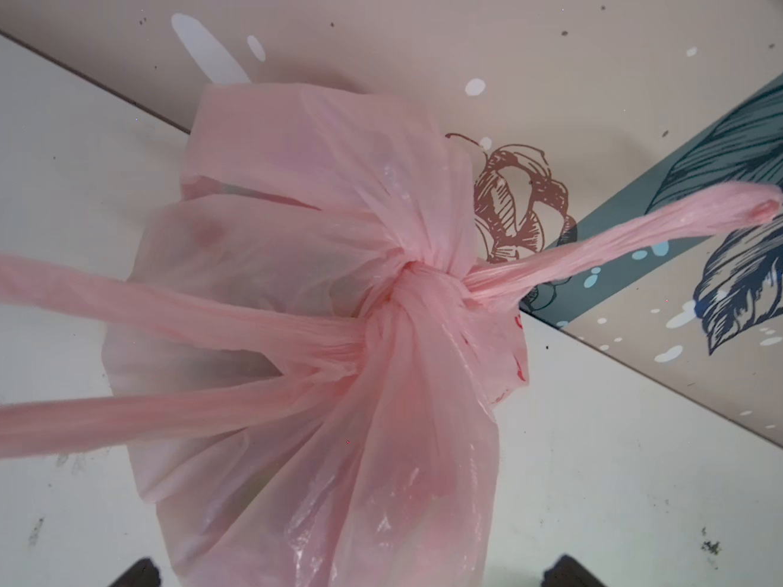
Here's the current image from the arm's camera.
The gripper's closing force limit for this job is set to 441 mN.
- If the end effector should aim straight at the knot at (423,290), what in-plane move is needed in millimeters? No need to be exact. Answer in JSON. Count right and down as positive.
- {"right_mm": 27, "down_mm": -37}
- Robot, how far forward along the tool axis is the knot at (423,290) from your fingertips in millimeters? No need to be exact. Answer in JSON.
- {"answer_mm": 85}
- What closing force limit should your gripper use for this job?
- 441 mN
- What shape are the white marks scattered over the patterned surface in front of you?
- They are mostly rounded ovals, like irregular splashes or drops.
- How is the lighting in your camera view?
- The lighting is soft and fairly even, with only small bright glints on the shiny plastic.
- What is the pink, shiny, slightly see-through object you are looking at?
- A tied plastic bag
